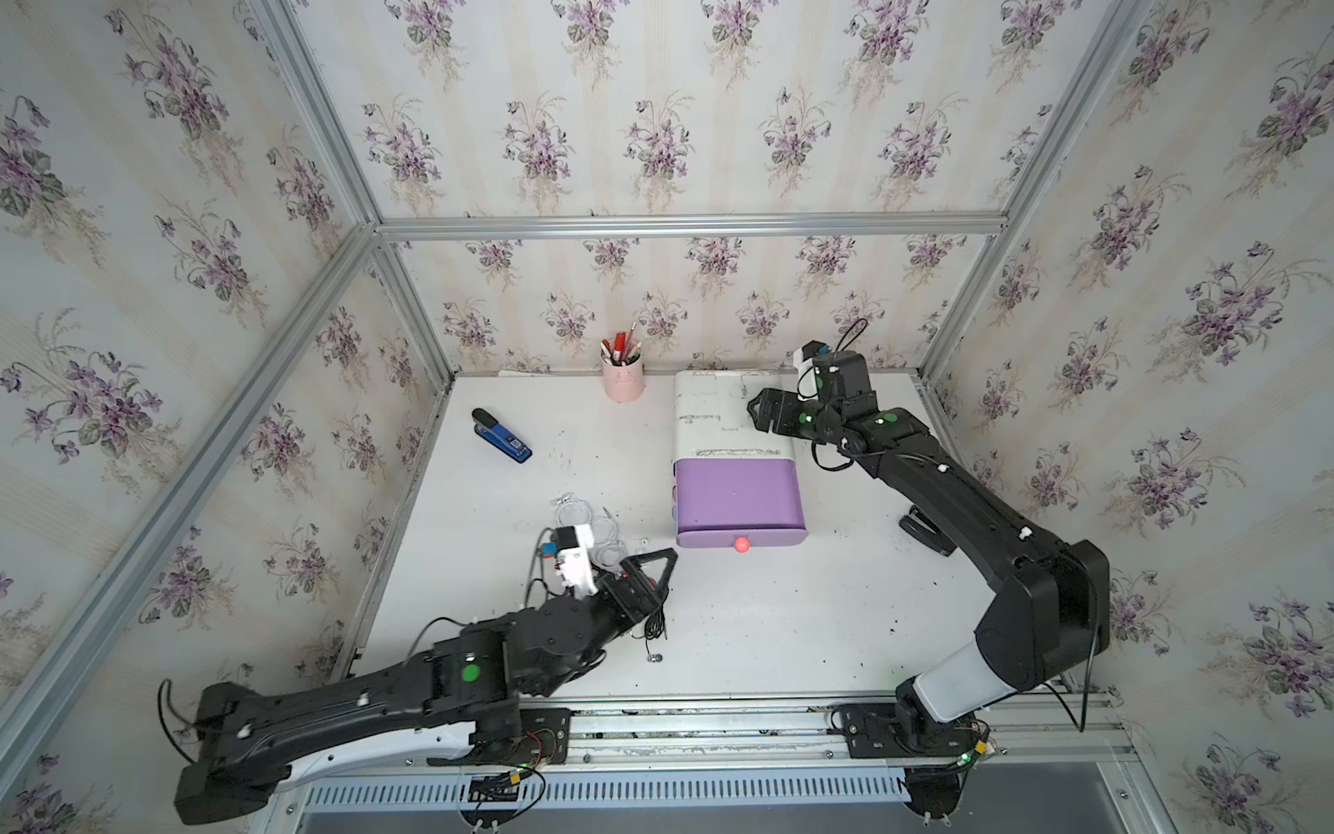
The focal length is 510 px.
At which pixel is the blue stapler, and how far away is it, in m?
(488, 427), 1.071 m
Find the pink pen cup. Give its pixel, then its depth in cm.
(624, 381), 111.6 cm
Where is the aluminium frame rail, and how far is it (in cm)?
(389, 229), 94.9 cm
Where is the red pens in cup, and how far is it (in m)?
(618, 351), 1.131 m
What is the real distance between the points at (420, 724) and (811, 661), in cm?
59.0
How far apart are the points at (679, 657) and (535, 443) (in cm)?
53.4
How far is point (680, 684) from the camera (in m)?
0.800
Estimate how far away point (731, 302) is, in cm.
113.1
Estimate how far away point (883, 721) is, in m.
0.754
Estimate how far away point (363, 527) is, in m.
0.956
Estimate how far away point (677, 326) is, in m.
1.180
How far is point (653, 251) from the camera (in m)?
1.036
